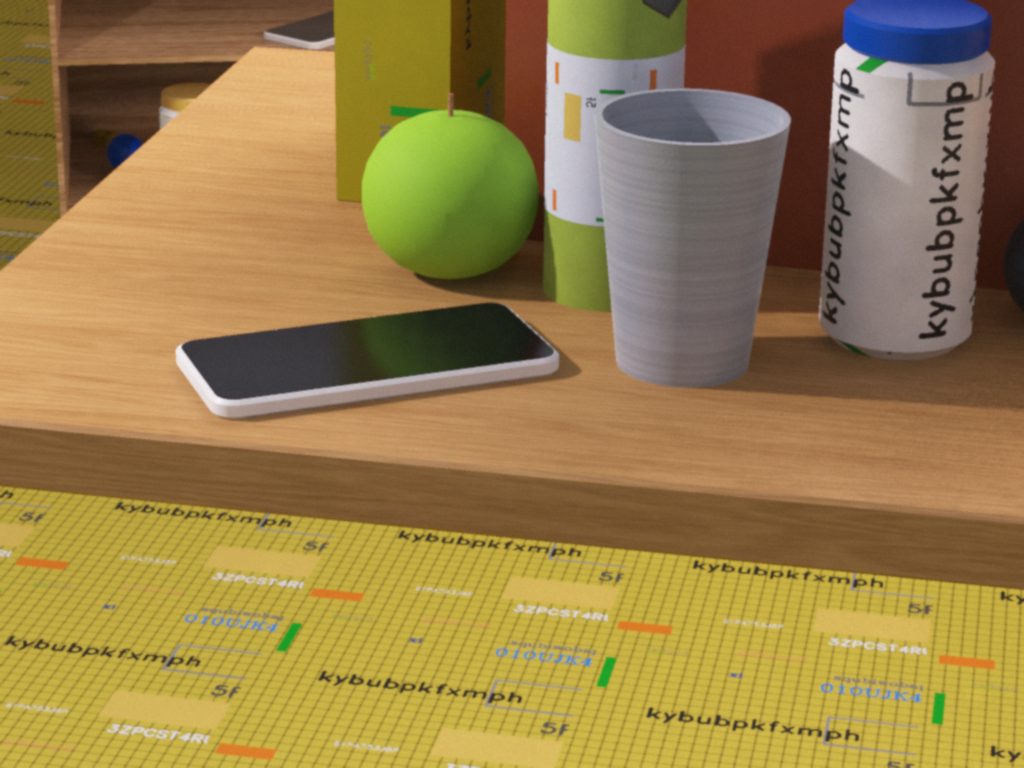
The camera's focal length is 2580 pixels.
1. What is the distance between the jar at pixel x=906, y=177 and the phone at pixel x=363, y=360, measured point to point (cm)? Leave out the unit.
23.5
2. Give the 3D distance separating the cup at pixel x=687, y=227 and point x=257, y=575. (Unit: cm) Leave out the unit.
139.2
3. From this vantage point, how far off is the jar at pixel x=906, y=177 (cm)? Leave out the unit.
105.9
4. Who is nearer to the camera, point x=257, y=575 or the cup at pixel x=687, y=227?
cup at pixel x=687, y=227
5. Find the depth of point x=823, y=149. (Unit: cm) Leave out the unit.
117.5
